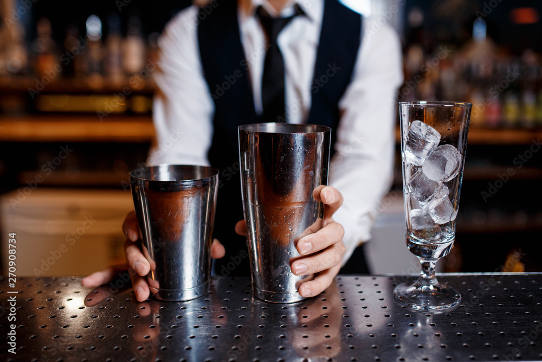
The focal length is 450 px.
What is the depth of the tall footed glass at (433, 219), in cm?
69.0
